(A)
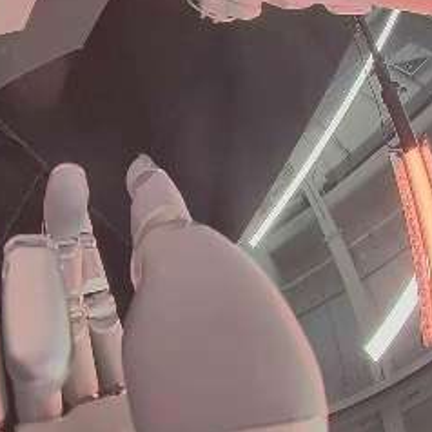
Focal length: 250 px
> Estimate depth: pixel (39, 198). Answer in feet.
2.2
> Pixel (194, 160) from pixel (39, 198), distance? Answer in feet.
2.4
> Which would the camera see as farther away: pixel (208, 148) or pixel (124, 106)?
pixel (208, 148)
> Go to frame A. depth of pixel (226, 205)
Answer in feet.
4.6
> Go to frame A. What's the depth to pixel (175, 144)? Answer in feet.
3.7
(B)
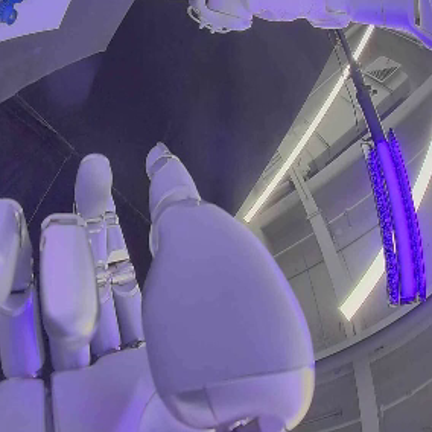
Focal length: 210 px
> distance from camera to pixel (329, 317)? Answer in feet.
7.3
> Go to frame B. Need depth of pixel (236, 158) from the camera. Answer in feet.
4.5
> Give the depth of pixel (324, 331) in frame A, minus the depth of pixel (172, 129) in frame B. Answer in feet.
4.6
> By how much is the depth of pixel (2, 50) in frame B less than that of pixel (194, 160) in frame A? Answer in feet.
3.5
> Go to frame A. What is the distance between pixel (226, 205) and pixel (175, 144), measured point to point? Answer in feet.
1.4
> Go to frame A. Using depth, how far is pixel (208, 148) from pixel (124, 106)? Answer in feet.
1.5
